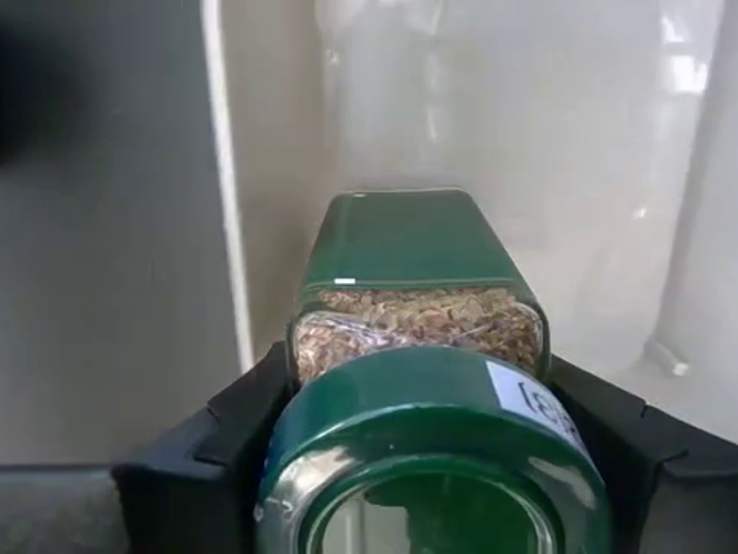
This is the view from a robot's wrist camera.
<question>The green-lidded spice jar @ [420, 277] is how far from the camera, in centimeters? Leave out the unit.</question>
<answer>8.7</answer>
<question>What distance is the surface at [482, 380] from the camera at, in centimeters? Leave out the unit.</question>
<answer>6.4</answer>
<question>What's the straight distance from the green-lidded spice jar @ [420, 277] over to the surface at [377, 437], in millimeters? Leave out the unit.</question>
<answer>35</answer>
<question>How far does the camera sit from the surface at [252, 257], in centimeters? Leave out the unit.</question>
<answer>19.3</answer>
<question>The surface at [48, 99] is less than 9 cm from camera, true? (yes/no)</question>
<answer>No</answer>
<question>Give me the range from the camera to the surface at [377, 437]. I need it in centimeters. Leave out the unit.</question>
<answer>5.9</answer>
